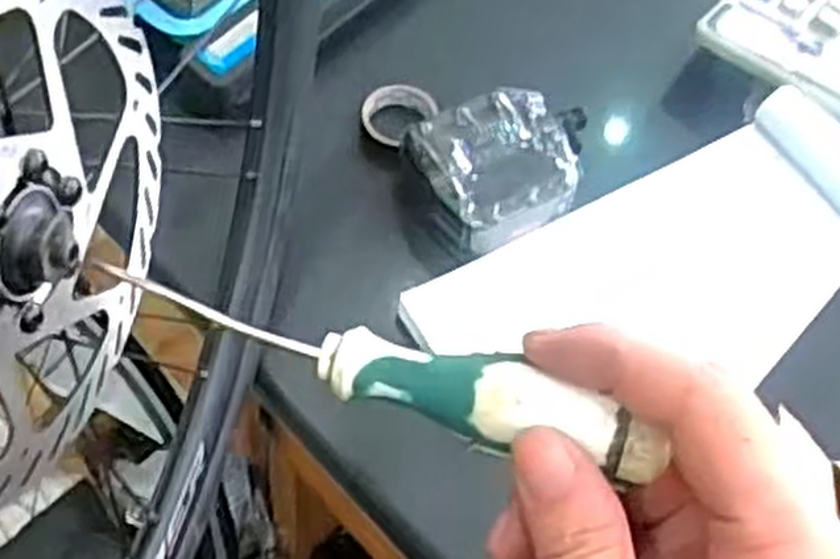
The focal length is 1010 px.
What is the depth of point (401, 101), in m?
0.68
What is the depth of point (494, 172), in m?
0.62
